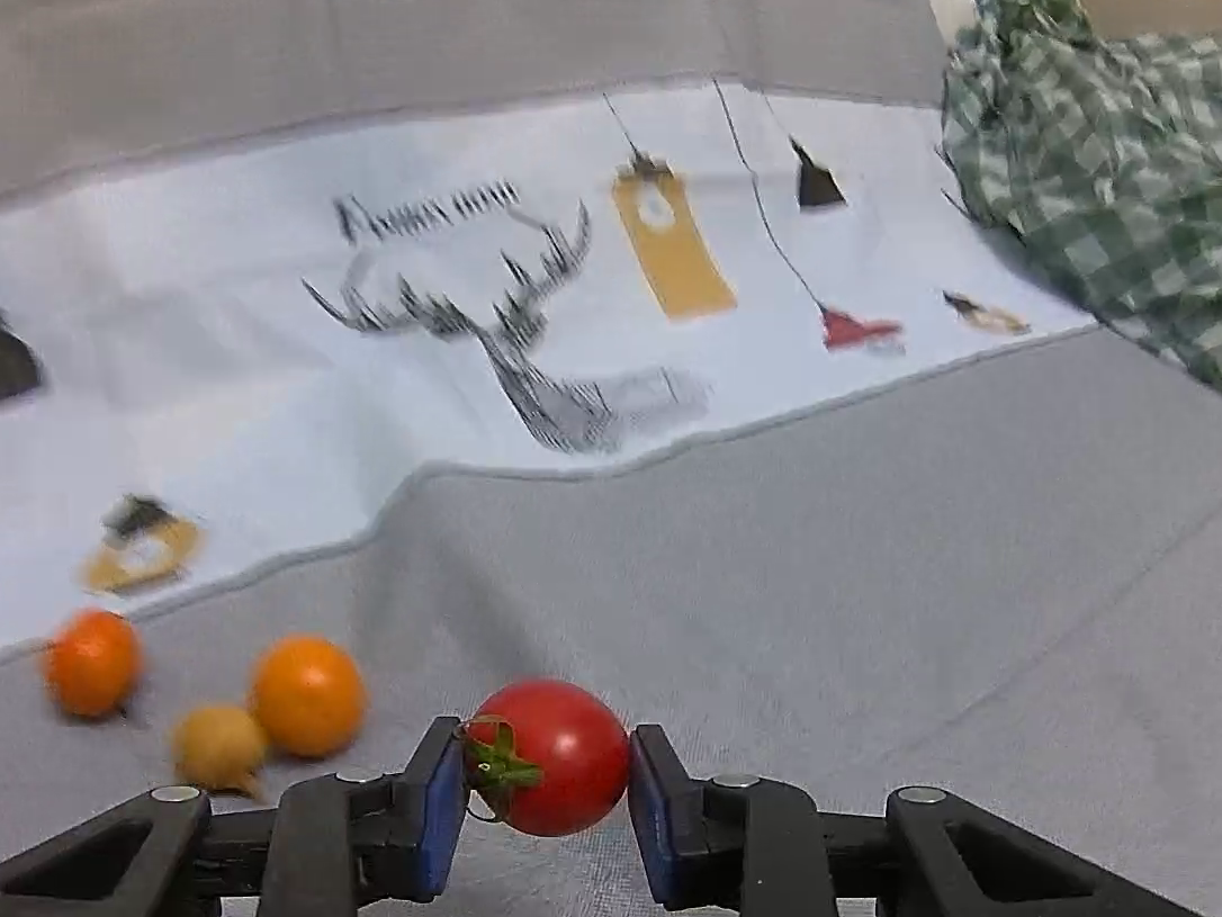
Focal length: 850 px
| required jaw opening for the fruit seen at [305, 697] | 3.8 centimetres |
| the fruit seen at [305, 697]–the red tomato seen at [548, 753] distance | 14.5 centimetres |
| the fruit seen at [305, 697]-the red tomato closer to camera | the red tomato |
